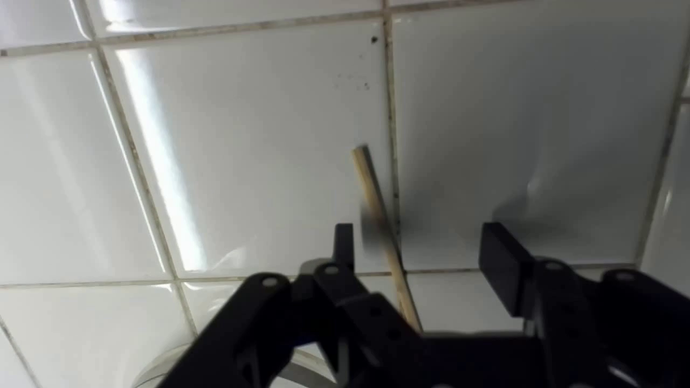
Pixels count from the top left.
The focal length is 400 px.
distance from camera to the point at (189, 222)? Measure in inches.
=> Roughly 7.1 in
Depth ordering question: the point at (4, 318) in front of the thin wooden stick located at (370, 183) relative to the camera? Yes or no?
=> No
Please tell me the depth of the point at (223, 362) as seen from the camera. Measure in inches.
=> Roughly 3.4 in
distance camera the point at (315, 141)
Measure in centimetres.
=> Roughly 16.1 cm
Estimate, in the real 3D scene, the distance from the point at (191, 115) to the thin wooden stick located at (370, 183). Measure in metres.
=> Roughly 0.078 m
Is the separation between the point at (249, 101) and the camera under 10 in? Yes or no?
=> Yes
